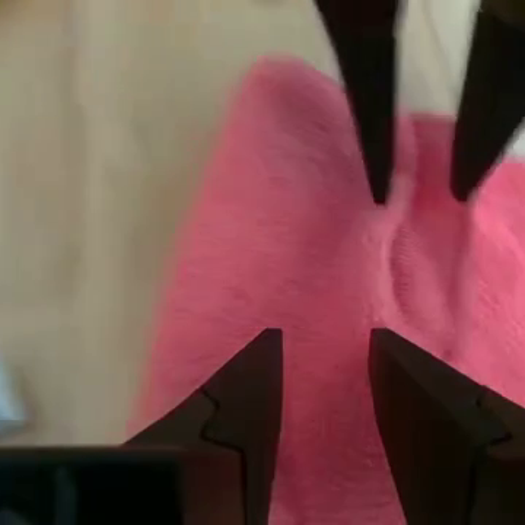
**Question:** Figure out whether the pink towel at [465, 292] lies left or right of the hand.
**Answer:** right

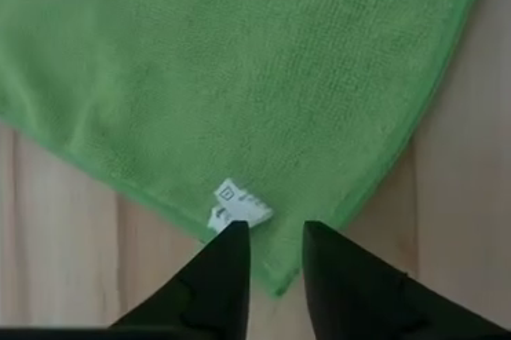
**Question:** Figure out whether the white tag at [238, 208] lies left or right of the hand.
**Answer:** left

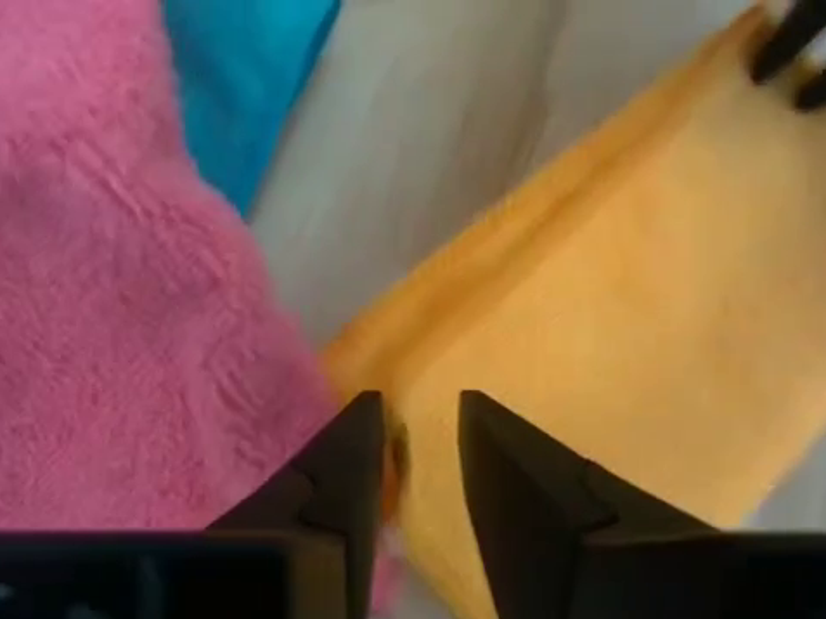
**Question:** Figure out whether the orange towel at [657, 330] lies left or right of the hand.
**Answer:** right

